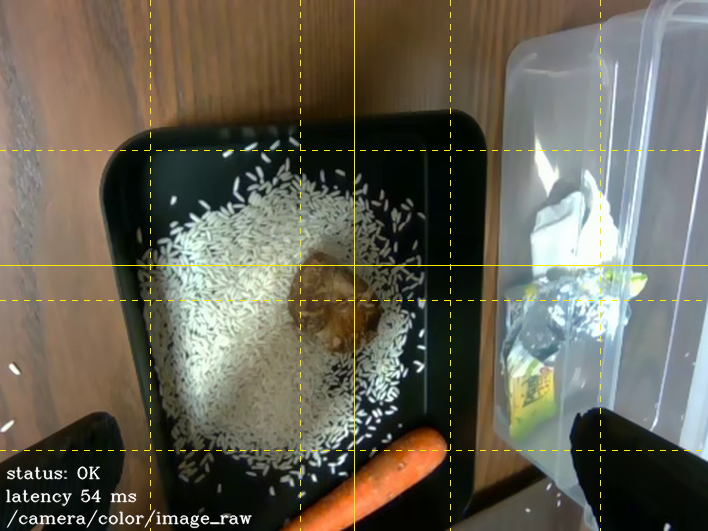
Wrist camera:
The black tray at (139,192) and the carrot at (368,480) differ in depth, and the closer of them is the black tray.
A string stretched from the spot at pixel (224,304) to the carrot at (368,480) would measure 6in.
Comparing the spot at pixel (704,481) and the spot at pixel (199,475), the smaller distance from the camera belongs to the spot at pixel (704,481).
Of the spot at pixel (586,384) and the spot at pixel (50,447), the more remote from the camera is the spot at pixel (586,384).
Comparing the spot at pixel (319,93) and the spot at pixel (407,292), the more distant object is the spot at pixel (407,292).
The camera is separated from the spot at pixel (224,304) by 10in.
